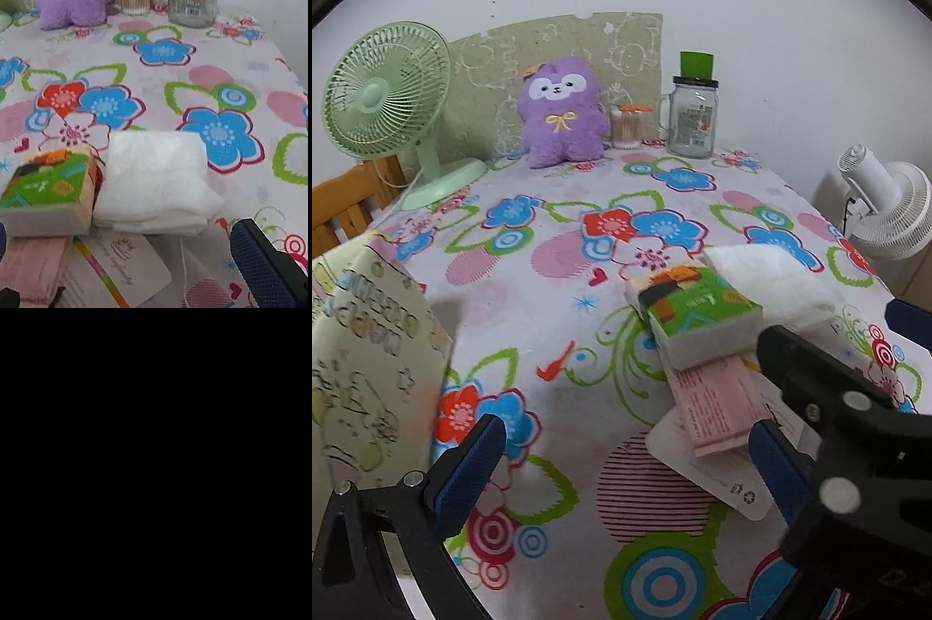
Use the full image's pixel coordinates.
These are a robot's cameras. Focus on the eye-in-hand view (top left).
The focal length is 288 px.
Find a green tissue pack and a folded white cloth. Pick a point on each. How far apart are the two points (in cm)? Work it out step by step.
Green tissue pack: pixel (48, 194), depth ≈ 15.5 cm
Folded white cloth: pixel (157, 184), depth ≈ 17.3 cm
Offset across the image ≈ 6.3 cm
Depth offset = 17.3 − 15.5 = 1.8 cm
Total distance = √(offset across the image² + depth offset²) = √(6.3² + 1.8²) = 6.6 cm
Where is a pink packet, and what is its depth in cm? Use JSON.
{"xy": [31, 274], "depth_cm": 13.8}
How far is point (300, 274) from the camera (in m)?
0.07
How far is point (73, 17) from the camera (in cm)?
44.7
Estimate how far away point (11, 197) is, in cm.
15.6
